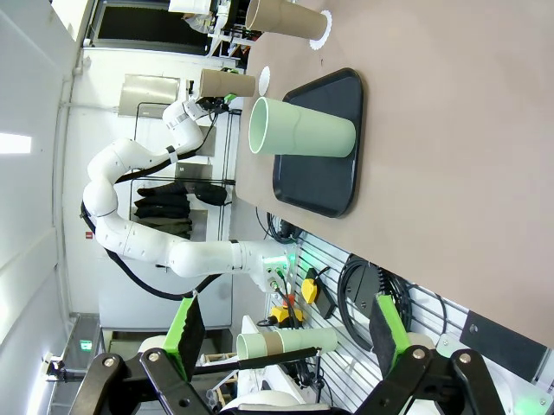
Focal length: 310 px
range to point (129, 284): 162 inches
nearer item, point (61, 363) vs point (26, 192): point (61, 363)
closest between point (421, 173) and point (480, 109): point (480, 109)
